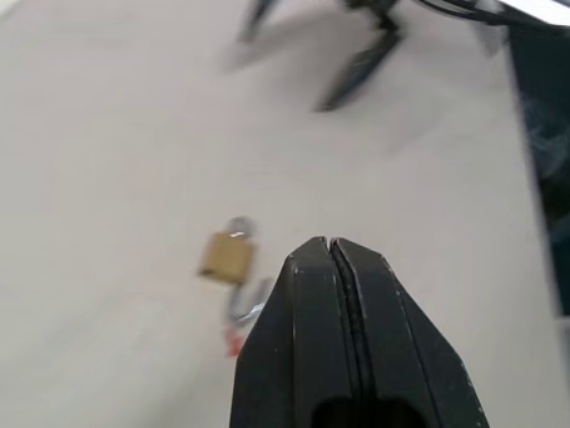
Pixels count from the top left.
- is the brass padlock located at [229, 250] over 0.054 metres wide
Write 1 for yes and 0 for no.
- 0
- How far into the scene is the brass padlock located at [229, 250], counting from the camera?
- approximately 250 millimetres
